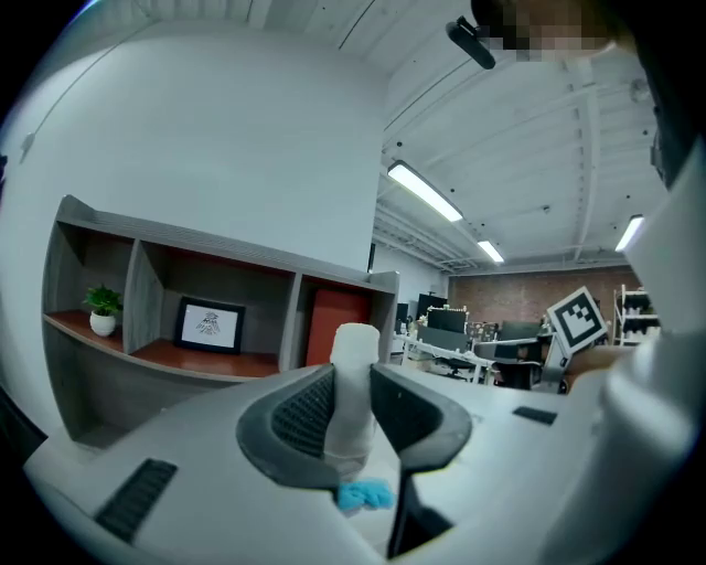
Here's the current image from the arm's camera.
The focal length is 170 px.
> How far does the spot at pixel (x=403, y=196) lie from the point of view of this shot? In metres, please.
2.336 m.
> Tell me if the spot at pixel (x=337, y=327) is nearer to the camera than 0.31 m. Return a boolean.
False
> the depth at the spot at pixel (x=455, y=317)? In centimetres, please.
208.3 cm.
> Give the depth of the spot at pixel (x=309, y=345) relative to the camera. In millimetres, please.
416 mm.
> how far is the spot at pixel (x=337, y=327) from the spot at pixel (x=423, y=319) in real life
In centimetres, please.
263.2 cm.
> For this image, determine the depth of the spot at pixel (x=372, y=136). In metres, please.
0.615 m.
